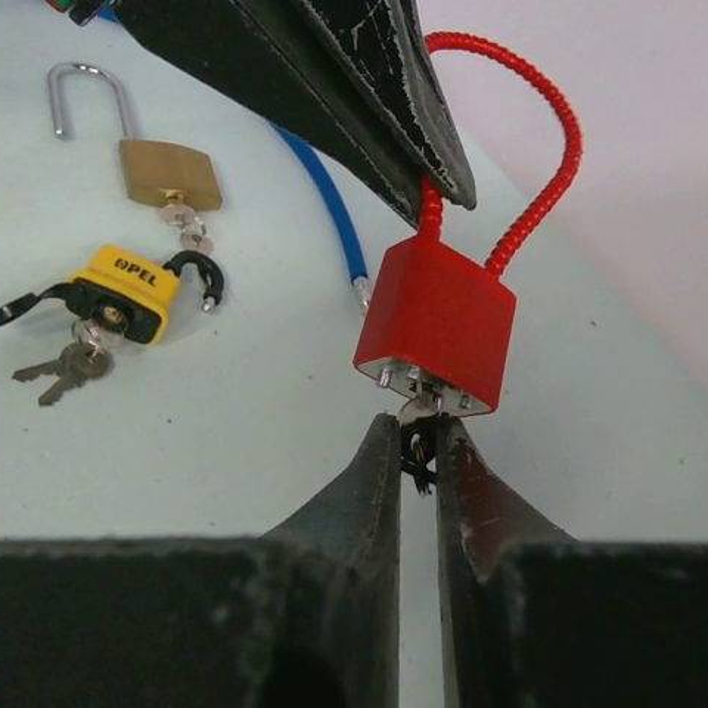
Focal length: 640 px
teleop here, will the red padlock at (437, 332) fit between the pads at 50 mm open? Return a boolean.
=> True
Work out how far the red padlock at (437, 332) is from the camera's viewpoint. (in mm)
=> 137
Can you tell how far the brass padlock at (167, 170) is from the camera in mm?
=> 400
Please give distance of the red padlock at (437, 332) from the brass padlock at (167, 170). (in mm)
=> 330
